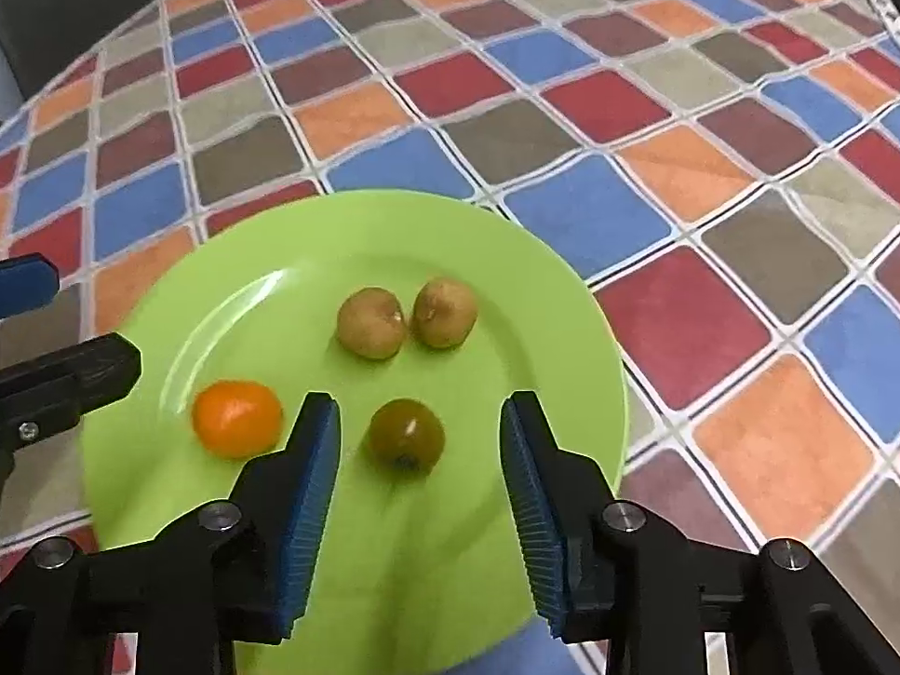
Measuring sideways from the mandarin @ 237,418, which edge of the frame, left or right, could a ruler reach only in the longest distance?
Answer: right
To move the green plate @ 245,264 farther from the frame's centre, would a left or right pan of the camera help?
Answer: right
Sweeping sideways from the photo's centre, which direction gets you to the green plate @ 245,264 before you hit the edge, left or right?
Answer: left
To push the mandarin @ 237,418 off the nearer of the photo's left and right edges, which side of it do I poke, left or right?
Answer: right
